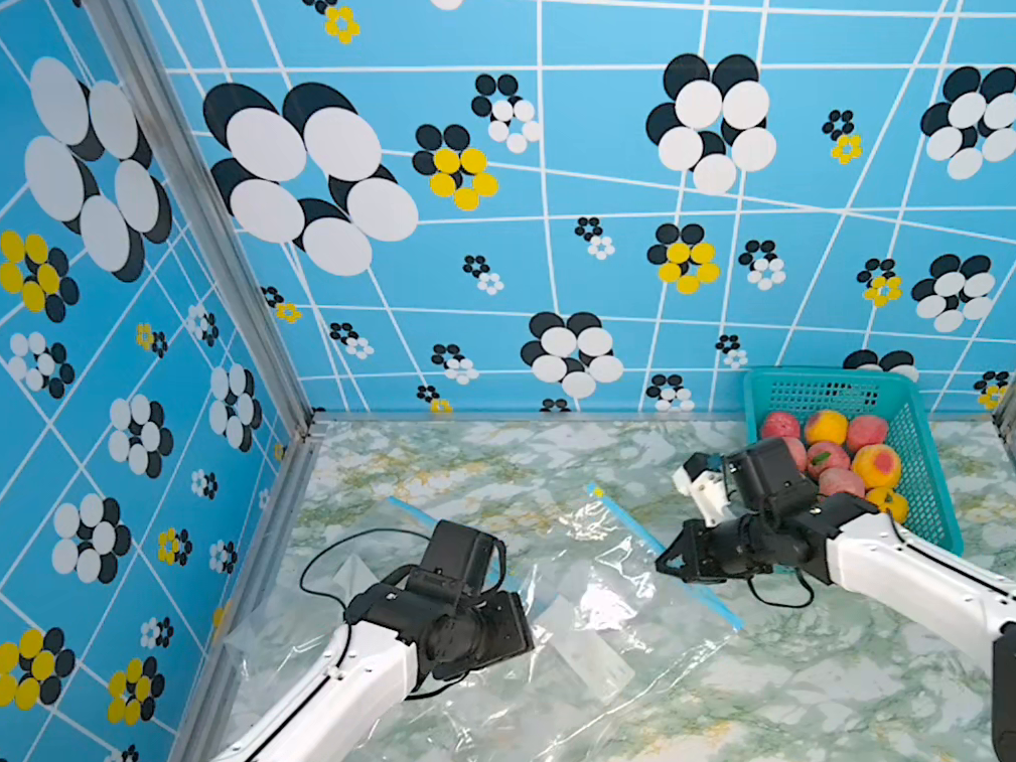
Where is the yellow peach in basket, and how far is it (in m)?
(829, 426), 1.143 m
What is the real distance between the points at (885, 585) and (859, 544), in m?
0.041
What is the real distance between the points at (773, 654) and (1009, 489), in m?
0.483
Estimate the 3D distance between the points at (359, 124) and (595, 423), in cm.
54.4
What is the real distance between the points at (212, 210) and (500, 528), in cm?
56.5
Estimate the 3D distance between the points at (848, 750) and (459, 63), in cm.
91.9
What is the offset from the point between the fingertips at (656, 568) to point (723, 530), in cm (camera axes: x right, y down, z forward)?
6.6, -5.1, -9.6
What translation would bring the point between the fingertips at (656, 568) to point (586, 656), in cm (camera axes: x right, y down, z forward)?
-8.4, 10.9, 1.1
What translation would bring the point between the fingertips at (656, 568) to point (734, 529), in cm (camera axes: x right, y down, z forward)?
7.7, -5.3, -10.7
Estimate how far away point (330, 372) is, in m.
1.200
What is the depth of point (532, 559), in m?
1.055
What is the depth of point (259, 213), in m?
0.990
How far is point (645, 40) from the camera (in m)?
0.840
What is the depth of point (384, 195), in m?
0.975
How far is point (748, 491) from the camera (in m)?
0.752
